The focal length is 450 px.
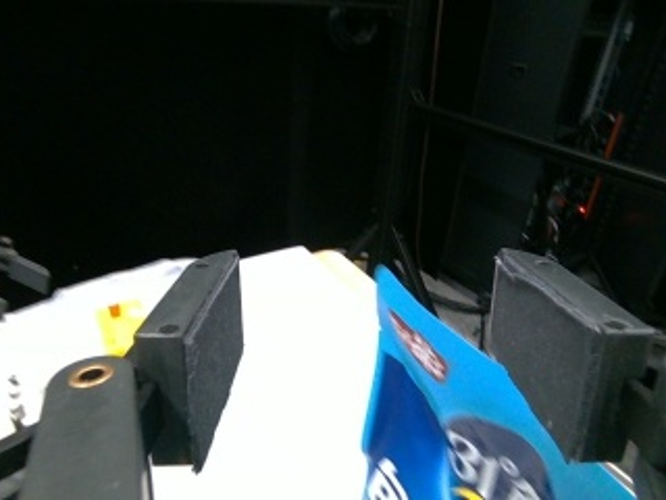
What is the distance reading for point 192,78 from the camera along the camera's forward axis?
1209 mm

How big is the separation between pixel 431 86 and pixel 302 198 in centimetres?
56.3

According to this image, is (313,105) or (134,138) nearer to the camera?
(134,138)

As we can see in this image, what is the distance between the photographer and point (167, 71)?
1170 mm

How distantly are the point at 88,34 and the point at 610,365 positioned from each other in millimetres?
1256

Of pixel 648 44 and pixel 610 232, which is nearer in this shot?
pixel 648 44

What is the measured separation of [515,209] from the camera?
62.84 inches

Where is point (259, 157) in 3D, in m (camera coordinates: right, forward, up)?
(-0.232, 1.422, 0.291)

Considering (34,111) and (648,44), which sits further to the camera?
(648,44)

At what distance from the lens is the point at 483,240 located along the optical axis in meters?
1.72

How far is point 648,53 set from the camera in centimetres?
162.7

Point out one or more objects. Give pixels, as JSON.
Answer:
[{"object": "blue pouch", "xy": [450, 417]}]

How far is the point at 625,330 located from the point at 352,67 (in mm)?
1492

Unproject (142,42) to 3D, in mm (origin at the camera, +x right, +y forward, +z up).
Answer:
(-470, 1106, 512)

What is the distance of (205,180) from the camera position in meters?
1.37

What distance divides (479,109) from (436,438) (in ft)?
4.94

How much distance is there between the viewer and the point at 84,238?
1.27 metres

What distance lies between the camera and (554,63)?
1.33m
